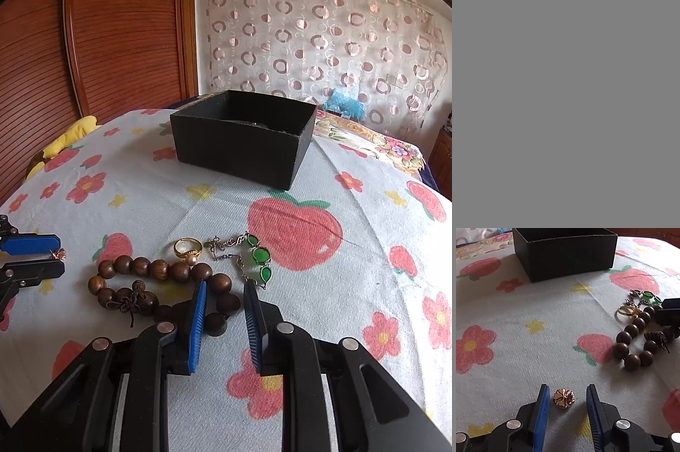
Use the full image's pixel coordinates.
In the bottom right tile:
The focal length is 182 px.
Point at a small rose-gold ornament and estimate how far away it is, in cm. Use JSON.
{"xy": [563, 398], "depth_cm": 12.4}
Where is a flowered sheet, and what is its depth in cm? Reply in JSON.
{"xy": [498, 309], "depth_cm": 19.0}
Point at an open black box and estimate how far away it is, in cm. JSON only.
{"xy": [566, 247], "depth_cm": 20.2}
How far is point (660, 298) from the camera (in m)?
0.214
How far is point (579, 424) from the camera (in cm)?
11.6
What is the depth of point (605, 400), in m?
0.128
